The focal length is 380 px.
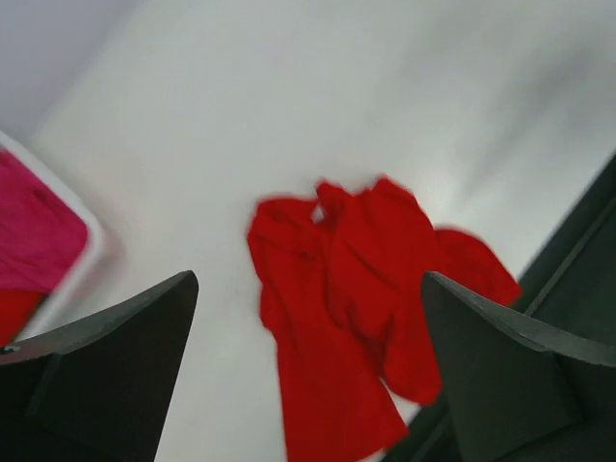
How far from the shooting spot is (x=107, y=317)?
0.098 m

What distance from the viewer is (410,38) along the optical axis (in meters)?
0.545

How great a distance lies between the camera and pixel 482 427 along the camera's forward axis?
96mm

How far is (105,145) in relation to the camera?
60.8cm

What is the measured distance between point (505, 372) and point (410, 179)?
452 millimetres

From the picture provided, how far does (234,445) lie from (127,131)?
0.494 m

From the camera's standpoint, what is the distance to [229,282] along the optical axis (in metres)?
0.535

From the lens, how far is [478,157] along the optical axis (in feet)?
1.652

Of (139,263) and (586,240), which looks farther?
(139,263)

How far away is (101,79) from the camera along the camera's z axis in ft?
2.058

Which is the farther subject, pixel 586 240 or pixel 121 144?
pixel 121 144

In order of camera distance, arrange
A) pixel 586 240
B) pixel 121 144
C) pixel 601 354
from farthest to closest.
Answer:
pixel 121 144, pixel 586 240, pixel 601 354

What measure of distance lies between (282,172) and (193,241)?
164 millimetres

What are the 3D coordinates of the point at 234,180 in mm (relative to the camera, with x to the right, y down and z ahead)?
(-107, -74, 558)

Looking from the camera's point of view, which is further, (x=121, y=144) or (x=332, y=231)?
(x=121, y=144)

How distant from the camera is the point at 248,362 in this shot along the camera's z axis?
20.18 inches

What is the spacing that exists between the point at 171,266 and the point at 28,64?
0.348 m

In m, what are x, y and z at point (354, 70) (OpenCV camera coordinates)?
(0.068, -0.233, 0.553)

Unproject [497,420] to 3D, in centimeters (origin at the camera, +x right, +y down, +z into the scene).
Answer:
(4.5, 4.5, 8.8)

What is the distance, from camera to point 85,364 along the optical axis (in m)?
0.078

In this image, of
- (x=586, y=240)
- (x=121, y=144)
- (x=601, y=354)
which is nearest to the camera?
(x=601, y=354)

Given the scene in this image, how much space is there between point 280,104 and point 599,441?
558 mm

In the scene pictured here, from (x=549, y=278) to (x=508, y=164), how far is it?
154 mm
